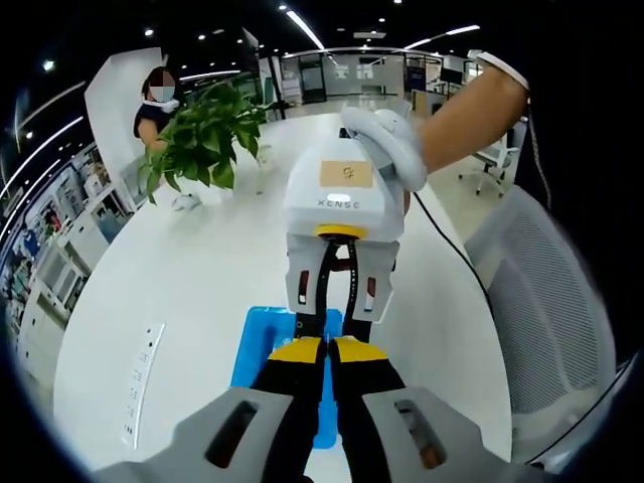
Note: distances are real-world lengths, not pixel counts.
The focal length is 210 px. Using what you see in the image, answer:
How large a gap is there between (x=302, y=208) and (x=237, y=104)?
523mm

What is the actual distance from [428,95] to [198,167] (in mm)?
5226

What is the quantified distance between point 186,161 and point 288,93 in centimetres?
631.4

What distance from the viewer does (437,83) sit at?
362.4 cm

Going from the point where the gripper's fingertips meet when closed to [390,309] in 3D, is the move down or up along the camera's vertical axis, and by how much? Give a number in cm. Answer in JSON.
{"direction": "down", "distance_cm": 4.1}

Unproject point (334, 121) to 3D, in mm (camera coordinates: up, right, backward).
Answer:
(763, 48, -1194)

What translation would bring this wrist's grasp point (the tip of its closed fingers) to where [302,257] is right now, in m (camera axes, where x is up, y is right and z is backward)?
(0.047, -0.023, -0.047)

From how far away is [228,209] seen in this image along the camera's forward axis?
0.54 m

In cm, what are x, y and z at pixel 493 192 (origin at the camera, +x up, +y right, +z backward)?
(51.9, 176.2, -169.7)

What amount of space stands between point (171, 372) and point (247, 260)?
265mm

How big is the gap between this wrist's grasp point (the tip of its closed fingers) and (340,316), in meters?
0.13

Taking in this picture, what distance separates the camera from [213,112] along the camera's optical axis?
423 mm

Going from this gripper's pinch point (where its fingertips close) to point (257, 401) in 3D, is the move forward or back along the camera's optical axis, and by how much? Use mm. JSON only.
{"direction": "back", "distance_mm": 67}

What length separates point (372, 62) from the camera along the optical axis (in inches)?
167.18

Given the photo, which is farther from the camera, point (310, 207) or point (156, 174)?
point (156, 174)

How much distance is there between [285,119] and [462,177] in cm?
191.3

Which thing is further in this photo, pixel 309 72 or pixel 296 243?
pixel 309 72

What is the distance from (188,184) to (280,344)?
0.55m

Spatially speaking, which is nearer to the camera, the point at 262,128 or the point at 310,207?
the point at 310,207

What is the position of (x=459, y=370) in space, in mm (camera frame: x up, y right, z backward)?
(-173, 177, -204)

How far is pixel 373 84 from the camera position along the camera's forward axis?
4.72 meters

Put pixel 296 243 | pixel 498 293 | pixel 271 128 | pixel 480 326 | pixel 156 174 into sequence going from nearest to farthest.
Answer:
1. pixel 296 243
2. pixel 480 326
3. pixel 498 293
4. pixel 156 174
5. pixel 271 128

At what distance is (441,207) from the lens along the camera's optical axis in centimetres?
45.1

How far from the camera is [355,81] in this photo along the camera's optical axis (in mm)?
4761

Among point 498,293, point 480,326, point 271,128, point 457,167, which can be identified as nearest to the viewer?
point 480,326

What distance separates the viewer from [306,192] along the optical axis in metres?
0.10

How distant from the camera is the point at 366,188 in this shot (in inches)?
3.87
